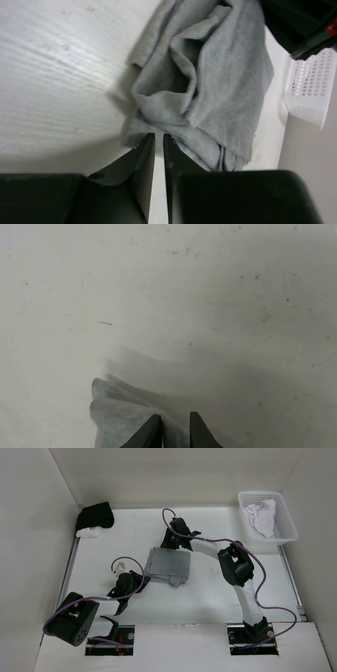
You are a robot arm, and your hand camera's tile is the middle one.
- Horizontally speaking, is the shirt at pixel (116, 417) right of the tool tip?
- no
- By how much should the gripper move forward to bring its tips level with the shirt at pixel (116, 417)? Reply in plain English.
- Something like 2.7 cm.
